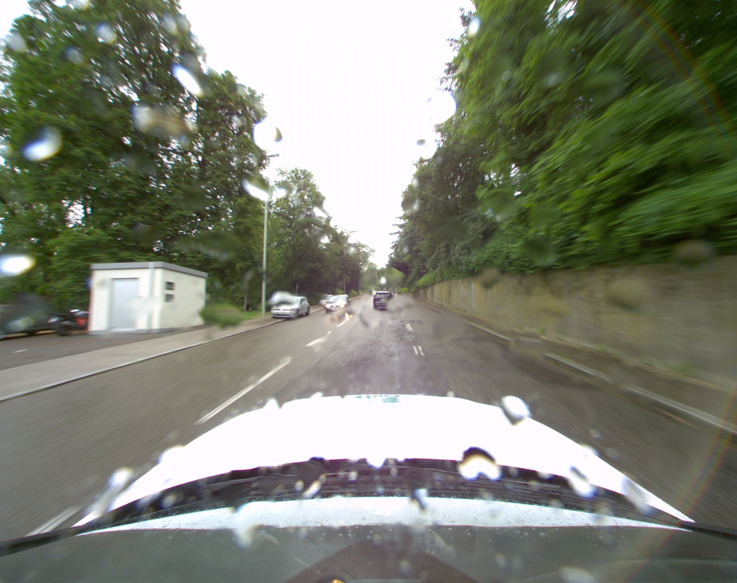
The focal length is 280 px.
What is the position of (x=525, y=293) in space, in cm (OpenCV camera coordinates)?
(548, 12, 997)

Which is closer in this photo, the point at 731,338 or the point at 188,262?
the point at 731,338

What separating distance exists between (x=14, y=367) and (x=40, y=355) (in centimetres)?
156

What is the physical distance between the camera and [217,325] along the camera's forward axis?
1415 centimetres

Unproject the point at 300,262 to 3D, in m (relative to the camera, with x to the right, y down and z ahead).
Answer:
(-8.66, -3.14, 32.42)

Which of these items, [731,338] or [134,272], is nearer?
[731,338]

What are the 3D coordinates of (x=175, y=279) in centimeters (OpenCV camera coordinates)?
(-922, -45, 1283)

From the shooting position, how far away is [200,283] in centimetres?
1463

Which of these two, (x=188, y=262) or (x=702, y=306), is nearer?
(x=702, y=306)

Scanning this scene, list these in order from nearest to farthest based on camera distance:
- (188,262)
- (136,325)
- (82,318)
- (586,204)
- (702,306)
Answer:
(702,306) < (586,204) < (136,325) < (82,318) < (188,262)

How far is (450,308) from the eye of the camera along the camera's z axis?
2159cm

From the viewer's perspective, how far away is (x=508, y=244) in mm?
9917

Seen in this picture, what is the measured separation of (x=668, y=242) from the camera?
195 inches

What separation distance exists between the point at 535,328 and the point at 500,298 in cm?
326

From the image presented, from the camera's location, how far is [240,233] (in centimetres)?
2037

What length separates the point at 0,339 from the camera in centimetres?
1146

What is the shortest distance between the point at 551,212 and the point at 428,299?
29147 millimetres

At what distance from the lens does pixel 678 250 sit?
15.3 ft

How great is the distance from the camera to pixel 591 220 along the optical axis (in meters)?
5.69

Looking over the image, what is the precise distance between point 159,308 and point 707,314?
1623cm

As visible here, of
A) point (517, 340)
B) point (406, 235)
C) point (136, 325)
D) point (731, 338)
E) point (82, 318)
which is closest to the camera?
point (731, 338)

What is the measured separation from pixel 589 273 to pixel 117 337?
51.8ft

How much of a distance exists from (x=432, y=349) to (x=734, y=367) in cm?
483
